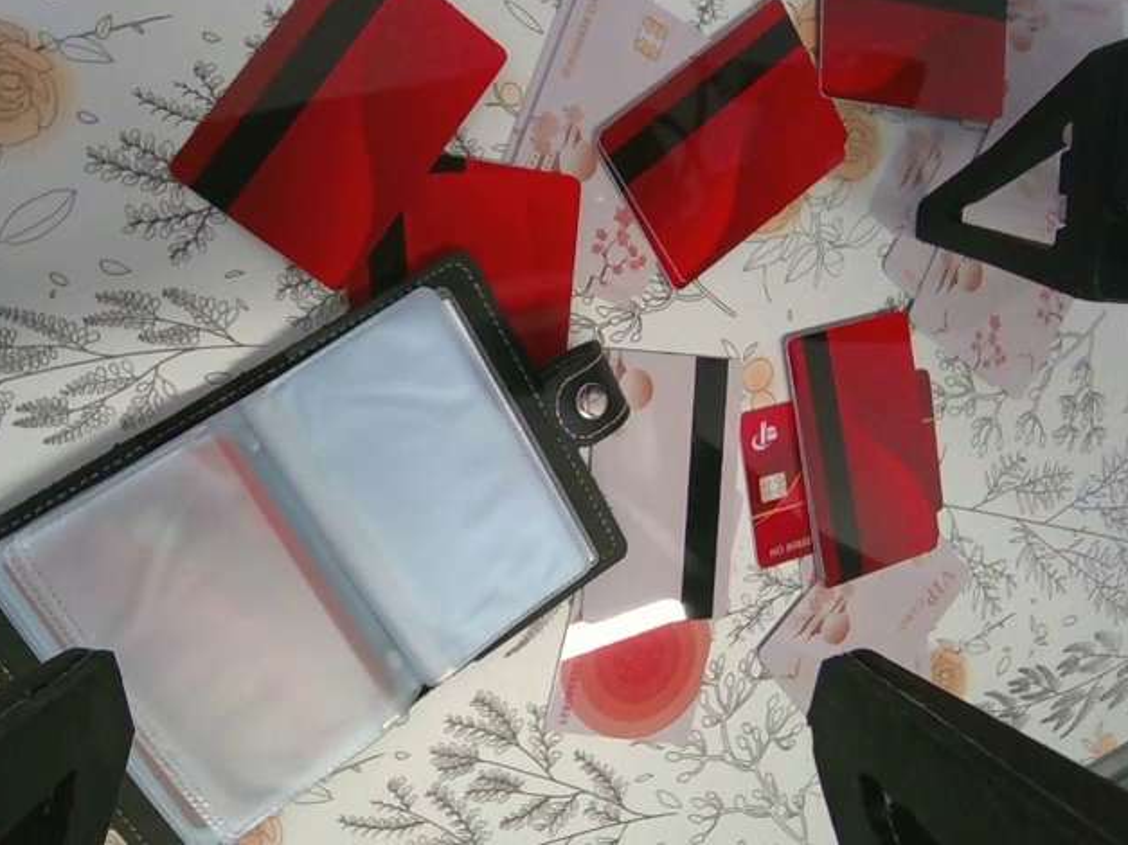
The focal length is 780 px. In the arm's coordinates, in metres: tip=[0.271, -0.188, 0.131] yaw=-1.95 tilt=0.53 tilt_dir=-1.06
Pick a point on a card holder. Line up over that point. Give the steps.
Card holder: pixel (319, 538)
Going straight down, the gripper lands at: (325, 533)
Gap right in the image ~ -0.001 m
Gap up in the image ~ -0.002 m
Image right, in the arm's axes = (cos(yaw), sin(yaw)) = (cos(-1.95), sin(-1.95)) = (-0.370, -0.929)
Image up, in the arm's axes = (-sin(yaw), cos(yaw)) = (0.929, -0.370)
Move = gap right * image right + gap up * image up = -0.001 * (-0.370, -0.929) + (-0.002) * (0.929, -0.370) = (-0.001, 0.002) m
New position = tip + move = (0.271, -0.188) + (-0.001, 0.002) = (0.270, -0.186) m
Distance to move = sqrt((-0.001)**2 + 0.002**2) = 0.002 m
Lined up before moving (within 0.02 m)? 0.002 < 0.02, so yes
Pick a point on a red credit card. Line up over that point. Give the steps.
Red credit card: pixel (319, 139)
Going straight down, the gripper lands at: (325, 533)
Gap right in the image ~ 0.002 m
Gap up in the image ~ 0.103 m
Image right, in the arm's axes = (cos(yaw), sin(yaw)) = (cos(-1.95), sin(-1.95)) = (-0.370, -0.929)
Image up, in the arm's axes = (-sin(yaw), cos(yaw)) = (0.929, -0.370)
Move = gap right * image right + gap up * image up = 0.002 * (-0.370, -0.929) + 0.103 * (0.929, -0.370) = (0.095, -0.040) m
New position = tip + move = (0.271, -0.188) + (0.095, -0.040) = (0.366, -0.228) m
Distance to move = sqrt(0.095**2 + (-0.040)**2) = 0.103 m
Lined up before moving (within 0.02 m)? 0.103 >= 0.02, so no
